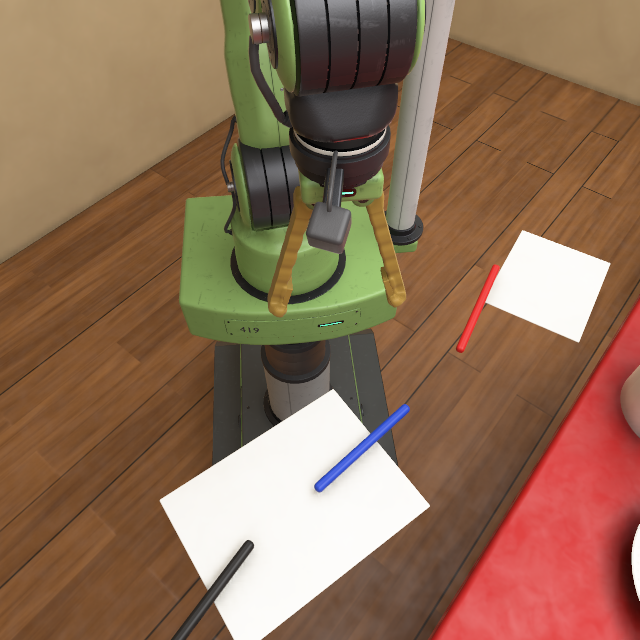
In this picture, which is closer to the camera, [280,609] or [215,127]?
[280,609]

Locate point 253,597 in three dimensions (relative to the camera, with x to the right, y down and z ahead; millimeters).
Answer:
(-89, 370, 724)

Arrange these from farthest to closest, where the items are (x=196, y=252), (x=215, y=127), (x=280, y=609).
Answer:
(x=215, y=127)
(x=196, y=252)
(x=280, y=609)

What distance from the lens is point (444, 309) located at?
196.5 centimetres

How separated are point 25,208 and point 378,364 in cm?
148.2

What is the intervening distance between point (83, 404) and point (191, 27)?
5.165 feet

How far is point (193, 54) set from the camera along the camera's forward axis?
7.603ft

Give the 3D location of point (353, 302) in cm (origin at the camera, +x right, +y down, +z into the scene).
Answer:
(5.6, -2.9, 90.9)

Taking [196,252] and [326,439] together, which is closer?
[326,439]

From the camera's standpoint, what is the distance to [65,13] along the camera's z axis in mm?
1822

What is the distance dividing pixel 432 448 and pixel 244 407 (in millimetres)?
595

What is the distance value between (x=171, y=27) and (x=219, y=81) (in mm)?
373

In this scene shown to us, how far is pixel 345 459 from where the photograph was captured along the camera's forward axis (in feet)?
2.670

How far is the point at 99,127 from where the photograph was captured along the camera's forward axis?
84.46 inches

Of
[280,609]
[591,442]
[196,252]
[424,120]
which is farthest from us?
[196,252]

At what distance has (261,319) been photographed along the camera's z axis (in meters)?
0.908

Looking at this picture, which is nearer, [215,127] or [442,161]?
[442,161]

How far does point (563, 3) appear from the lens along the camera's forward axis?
2632 mm

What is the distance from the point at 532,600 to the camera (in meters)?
0.723

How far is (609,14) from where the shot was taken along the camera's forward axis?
2.537 metres

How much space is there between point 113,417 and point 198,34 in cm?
161.8

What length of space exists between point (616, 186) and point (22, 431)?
2.487 m

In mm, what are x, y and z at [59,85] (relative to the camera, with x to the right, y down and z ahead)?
(-927, -834, 1933)
